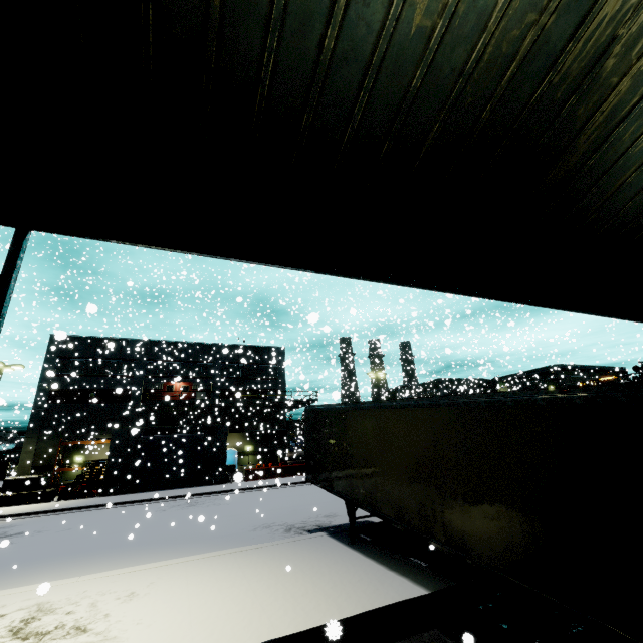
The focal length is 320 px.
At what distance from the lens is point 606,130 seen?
403 cm

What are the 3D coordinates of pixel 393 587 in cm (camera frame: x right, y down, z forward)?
(147, 544, 659)

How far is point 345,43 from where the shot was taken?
9.45ft

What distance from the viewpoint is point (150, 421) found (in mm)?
33906

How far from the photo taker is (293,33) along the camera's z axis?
2.76m

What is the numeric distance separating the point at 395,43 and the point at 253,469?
3091 centimetres

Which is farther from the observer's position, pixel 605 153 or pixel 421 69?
pixel 605 153

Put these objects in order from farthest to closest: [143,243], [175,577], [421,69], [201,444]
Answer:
[201,444] → [175,577] → [143,243] → [421,69]

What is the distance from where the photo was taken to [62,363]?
32.8 meters

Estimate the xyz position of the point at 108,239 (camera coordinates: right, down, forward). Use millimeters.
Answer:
(-2528, -970, 3807)

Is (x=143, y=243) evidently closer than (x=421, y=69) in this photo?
No

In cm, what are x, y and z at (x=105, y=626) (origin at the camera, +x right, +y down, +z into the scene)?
(-388, 549, 579)

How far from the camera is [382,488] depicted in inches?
316

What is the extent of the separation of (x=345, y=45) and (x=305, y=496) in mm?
21809

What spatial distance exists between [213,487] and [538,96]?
2905cm

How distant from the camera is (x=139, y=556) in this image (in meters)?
10.6

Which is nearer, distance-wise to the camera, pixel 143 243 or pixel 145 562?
pixel 143 243

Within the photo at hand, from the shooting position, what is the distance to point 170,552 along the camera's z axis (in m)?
10.8

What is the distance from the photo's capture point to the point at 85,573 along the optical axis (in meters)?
9.30

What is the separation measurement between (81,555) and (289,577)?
28.4ft

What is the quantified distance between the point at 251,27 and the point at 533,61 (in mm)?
2838

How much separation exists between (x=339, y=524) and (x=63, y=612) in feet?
29.5

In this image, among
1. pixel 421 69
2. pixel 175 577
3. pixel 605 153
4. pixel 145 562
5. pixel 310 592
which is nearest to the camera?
pixel 421 69
